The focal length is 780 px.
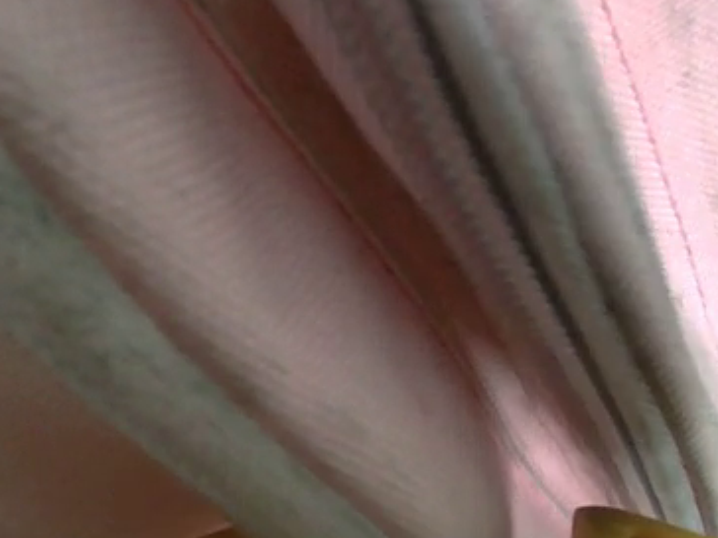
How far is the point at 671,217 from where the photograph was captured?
7.4 centimetres

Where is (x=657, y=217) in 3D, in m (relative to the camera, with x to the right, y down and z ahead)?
(0.029, -0.005, 0.072)

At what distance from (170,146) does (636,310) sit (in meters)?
0.046

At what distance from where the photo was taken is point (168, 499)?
0.082 m

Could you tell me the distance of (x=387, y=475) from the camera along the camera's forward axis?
0.072 metres

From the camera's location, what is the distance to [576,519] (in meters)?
0.086

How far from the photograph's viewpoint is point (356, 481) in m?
0.070

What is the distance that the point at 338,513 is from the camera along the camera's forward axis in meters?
0.072

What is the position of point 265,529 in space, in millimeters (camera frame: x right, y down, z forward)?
(-8, 23, 71)

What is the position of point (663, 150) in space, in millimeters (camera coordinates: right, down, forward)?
(29, -11, 71)

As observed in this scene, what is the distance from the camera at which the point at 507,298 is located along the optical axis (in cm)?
7.7

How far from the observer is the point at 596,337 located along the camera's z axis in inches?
3.06

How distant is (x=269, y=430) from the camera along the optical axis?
67 mm
